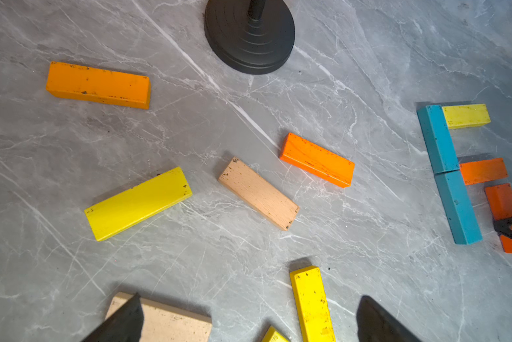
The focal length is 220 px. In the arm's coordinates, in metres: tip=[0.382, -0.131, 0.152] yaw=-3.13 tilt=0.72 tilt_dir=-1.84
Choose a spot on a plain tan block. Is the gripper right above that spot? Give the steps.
Plain tan block: pixel (176, 330)
Spot straight below the gripper: (220, 267)
Gap right in the picture ≈ -0.039 m
Gap up in the picture ≈ -0.047 m
Picture right, in the arm's axes = (cos(yaw), sin(yaw)) = (cos(-3.13), sin(-3.13)) = (-1.000, -0.012)
Picture up, in the arm's axes = (-sin(yaw), cos(yaw)) = (0.012, -1.000)
Move = gap right × picture right + gap up × picture up = -0.039 × (-1.000, -0.012) + (-0.047) × (0.012, -1.000) = (0.038, 0.047) m
Goal = tip + move = (0.382, -0.131) + (0.038, 0.047) = (0.420, -0.084) m
Distance to move = √(0.038² + 0.047²) = 0.060 m
Lined up (within 0.02 m)? 0.060 ≥ 0.02, so no
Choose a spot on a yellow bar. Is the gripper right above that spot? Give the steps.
Yellow bar: pixel (113, 215)
Spot straight below the gripper: (220, 267)
Gap right in the picture ≈ -0.098 m
Gap up in the picture ≈ 0.045 m
Picture right, in the arm's axes = (cos(yaw), sin(yaw)) = (cos(-3.13), sin(-3.13)) = (-1.000, -0.012)
Picture up, in the arm's axes = (-sin(yaw), cos(yaw)) = (0.012, -1.000)
Move = gap right × picture right + gap up × picture up = -0.098 × (-1.000, -0.012) + 0.045 × (0.012, -1.000) = (0.099, -0.044) m
Goal = tip + move = (0.382, -0.131) + (0.099, -0.044) = (0.481, -0.175) m
Distance to move = √(0.099² + (-0.044)²) = 0.108 m
Lined up (within 0.02 m)? 0.108 ≥ 0.02, so no
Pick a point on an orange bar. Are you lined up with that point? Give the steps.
Orange bar: pixel (301, 153)
Spot straight below the gripper: (220, 267)
Gap right in the picture ≈ 0.086 m
Gap up in the picture ≈ 0.114 m
Picture right, in the arm's axes = (cos(yaw), sin(yaw)) = (cos(-3.13), sin(-3.13)) = (-1.000, -0.012)
Picture up, in the arm's axes = (-sin(yaw), cos(yaw)) = (0.012, -1.000)
Move = gap right × picture right + gap up × picture up = 0.086 × (-1.000, -0.012) + 0.114 × (0.012, -1.000) = (-0.085, -0.115) m
Goal = tip + move = (0.382, -0.131) + (-0.085, -0.115) = (0.297, -0.246) m
Distance to move = √((-0.085)² + (-0.115)²) = 0.143 m
Lined up (within 0.02 m)? 0.143 ≥ 0.02, so no
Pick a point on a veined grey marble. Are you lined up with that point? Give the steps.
Veined grey marble: pixel (41, 155)
Spot straight below the gripper: (220, 267)
Gap right in the picture ≈ -0.170 m
Gap up in the picture ≈ 0.098 m
Picture right, in the arm's axes = (cos(yaw), sin(yaw)) = (cos(-3.13), sin(-3.13)) = (-1.000, -0.012)
Picture up, in the arm's axes = (-sin(yaw), cos(yaw)) = (0.012, -1.000)
Move = gap right × picture right + gap up × picture up = -0.170 × (-1.000, -0.012) + 0.098 × (0.012, -1.000) = (0.171, -0.096) m
Goal = tip + move = (0.382, -0.131) + (0.171, -0.096) = (0.553, -0.227) m
Distance to move = √(0.171² + (-0.096)²) = 0.196 m
Lined up (within 0.02 m)? 0.196 ≥ 0.02, so no
